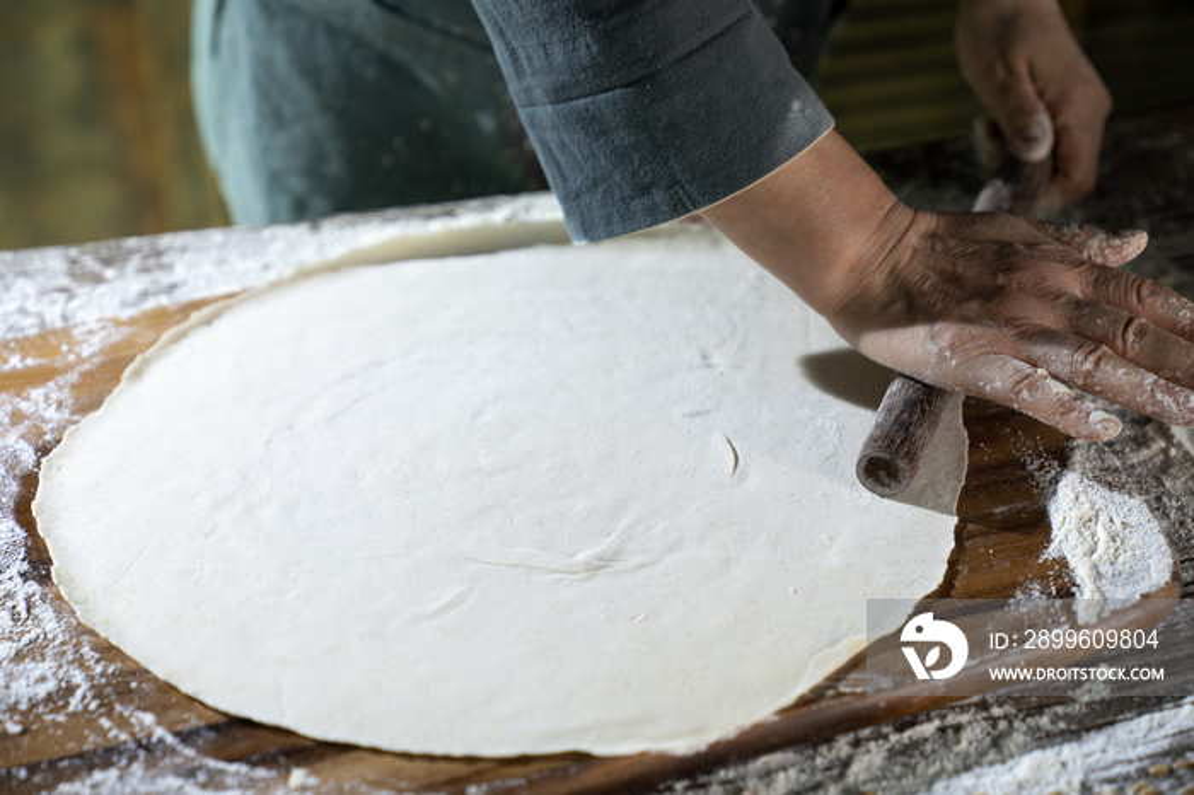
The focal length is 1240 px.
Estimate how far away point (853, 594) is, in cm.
57.7
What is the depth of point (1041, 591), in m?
0.586
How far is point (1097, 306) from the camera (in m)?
0.628
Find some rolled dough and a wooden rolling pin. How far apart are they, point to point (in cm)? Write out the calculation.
Rolled dough: at (492, 502), depth ≈ 62.8 cm
Wooden rolling pin: at (913, 394), depth ≈ 63.4 cm
Difference in the image plane ≈ 22.1 cm
Depth difference = 63.4 - 62.8 = 0.6 cm
Total distance = √(difference in the image plane² + depth difference²) = √(22.1² + 0.6²) = 22.1 cm
